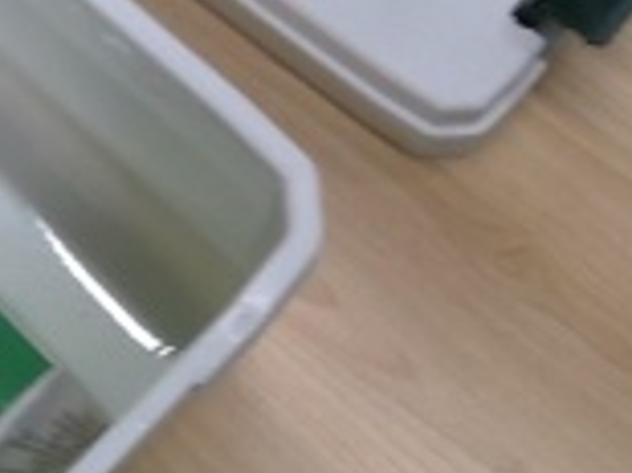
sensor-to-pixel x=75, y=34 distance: 21.8 cm
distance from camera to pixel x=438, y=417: 31.0 cm
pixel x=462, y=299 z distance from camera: 32.5 cm
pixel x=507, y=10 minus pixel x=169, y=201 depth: 7.6 cm
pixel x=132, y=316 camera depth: 30.3 cm
